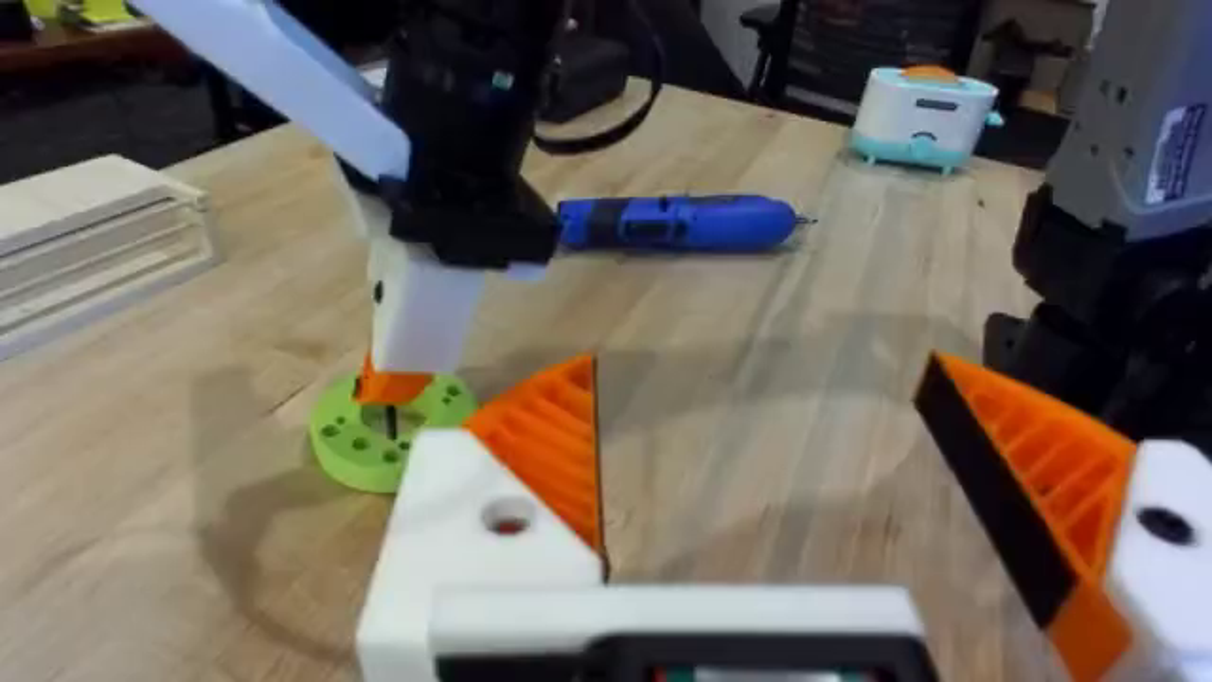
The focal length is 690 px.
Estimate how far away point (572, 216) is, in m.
0.55
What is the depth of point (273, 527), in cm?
33.2
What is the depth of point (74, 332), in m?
0.43
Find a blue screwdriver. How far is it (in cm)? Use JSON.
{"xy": [726, 224], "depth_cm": 56.1}
